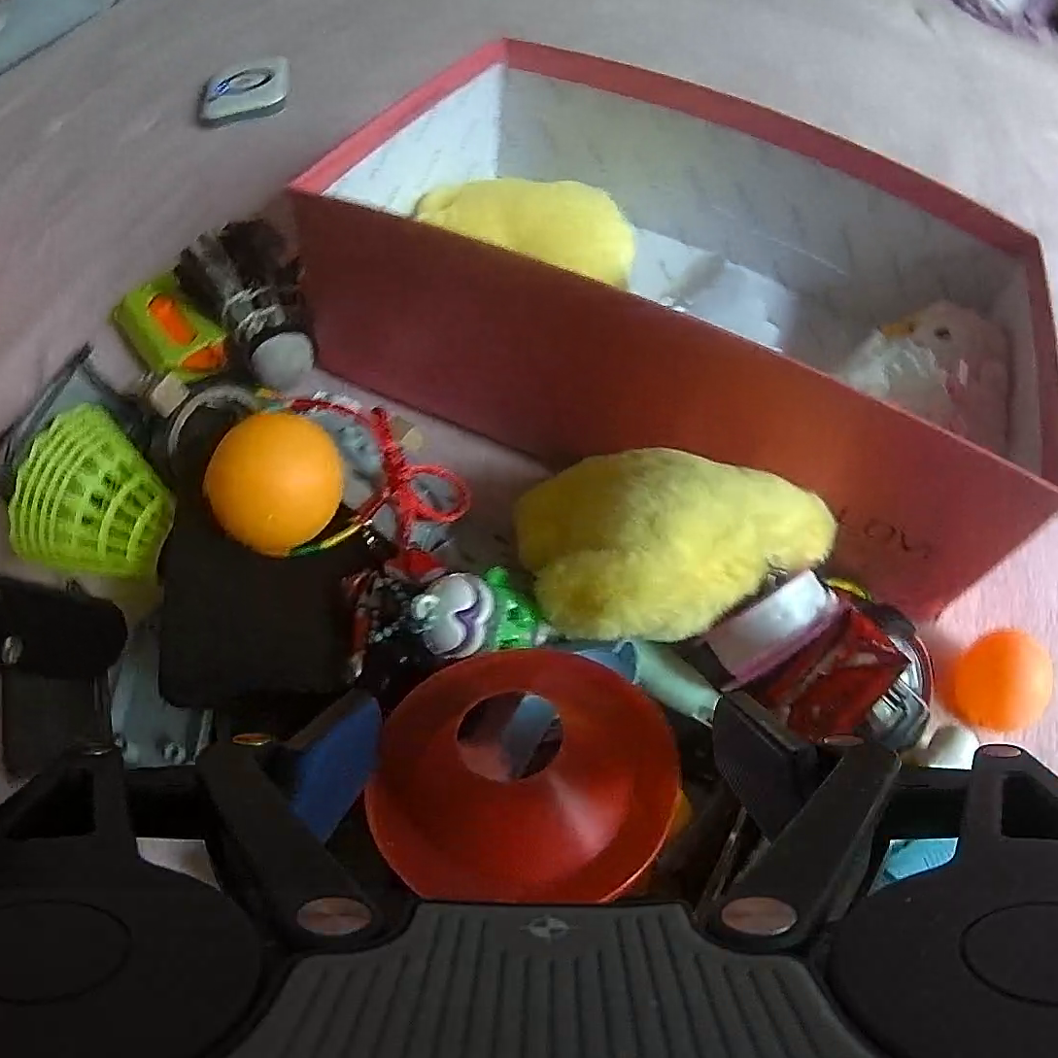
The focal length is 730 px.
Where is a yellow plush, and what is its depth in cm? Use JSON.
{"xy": [651, 541], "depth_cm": 18.0}
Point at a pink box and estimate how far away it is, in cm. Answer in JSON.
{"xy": [775, 229], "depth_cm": 33.1}
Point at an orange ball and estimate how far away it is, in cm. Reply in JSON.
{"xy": [274, 475], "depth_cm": 19.1}
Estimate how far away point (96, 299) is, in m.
0.315
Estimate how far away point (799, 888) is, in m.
0.060
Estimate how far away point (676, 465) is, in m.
0.201
